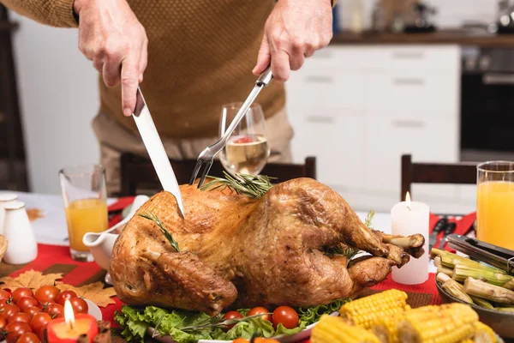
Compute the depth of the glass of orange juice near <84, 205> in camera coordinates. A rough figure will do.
159cm
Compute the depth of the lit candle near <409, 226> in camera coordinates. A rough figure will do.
139cm
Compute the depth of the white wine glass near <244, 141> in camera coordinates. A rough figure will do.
158cm
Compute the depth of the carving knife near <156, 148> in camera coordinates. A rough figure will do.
133cm
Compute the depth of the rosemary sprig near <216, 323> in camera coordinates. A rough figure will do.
123cm
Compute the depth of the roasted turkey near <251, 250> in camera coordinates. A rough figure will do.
124cm
